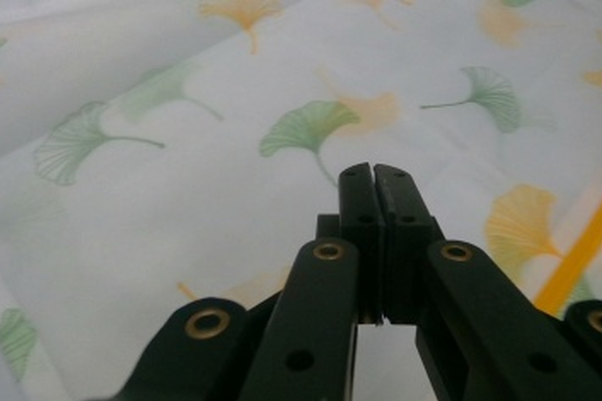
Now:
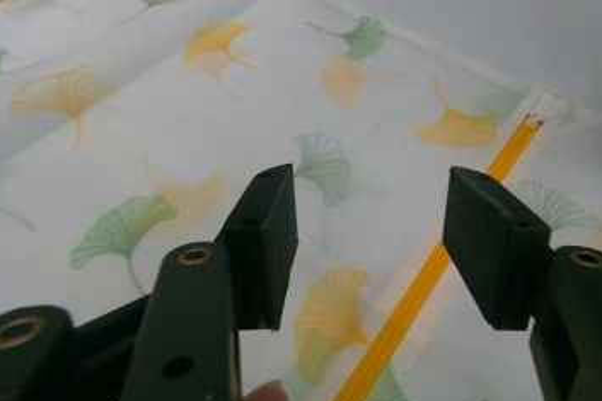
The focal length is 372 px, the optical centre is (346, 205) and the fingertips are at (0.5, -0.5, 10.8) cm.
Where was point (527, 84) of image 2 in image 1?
out of view
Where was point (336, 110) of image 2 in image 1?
[499, 49]
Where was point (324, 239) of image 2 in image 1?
[501, 161]
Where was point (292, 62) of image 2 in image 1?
[448, 3]
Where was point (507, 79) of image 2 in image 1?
out of view
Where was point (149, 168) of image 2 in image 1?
[325, 78]
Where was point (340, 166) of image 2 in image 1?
[508, 99]
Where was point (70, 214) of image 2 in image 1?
[254, 109]
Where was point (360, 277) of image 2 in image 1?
[546, 196]
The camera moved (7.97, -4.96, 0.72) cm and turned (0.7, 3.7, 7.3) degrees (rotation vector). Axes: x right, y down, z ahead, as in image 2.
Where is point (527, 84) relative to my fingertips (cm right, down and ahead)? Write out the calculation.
Same point in image 1: out of view, so can't triangulate
Depth ≈ 26.5 cm
Right of the camera = (x − centre x) × depth ÷ focal length = (527 − 346) × 26.5 ÷ 372 = 12.9 cm
Down from the camera = (y − centre y) × depth ÷ focal length = (84 − 205) × 26.5 ÷ 372 = -8.6 cm
From the fingertips = (right, down, depth) − fingertips = (12.9, -8.6, 26.5) − (0.5, -0.5, 10.8) = (12.4, -8.1, 15.7) cm
Would the fingertips close on that exact spot? no
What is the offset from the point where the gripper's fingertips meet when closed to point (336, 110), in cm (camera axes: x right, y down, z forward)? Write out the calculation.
Same point in image 1: (499, 49)
Lens distortion: small
Without the rotation = (499, 49) rotated by (-0.7, -3.7, -7.3) degrees = (451, 42)
Disparity in x = 451 − 336 = 115 px
Pixels from centre = 451 − 346 = 105 px
Depth = (focal length × move right − pixels from centre × move ahead) ÷ disparity = (372 × 7.97 − 105 × 0.72) ÷ 115 = (2964.84 − 75.6) ÷ 115 = 2889.24 ÷ 115 = 25.1 cm
Right of the camera = (x − centre x) × depth ÷ focal length = (336 − 346) × 25.1 ÷ 372 = -0.7 cm
Down from the camera = (y − centre y) × depth ÷ focal length = (110 − 205) × 25.1 ÷ 372 = -6.4 cm
From the fingertips = (right, down, depth) − fingertips = (-0.7, -6.4, 25.1) − (0.5, -0.5, 10.8) = (-1.2, -5.9, 14.3) cm
Would the fingertips close on that exact spot? no
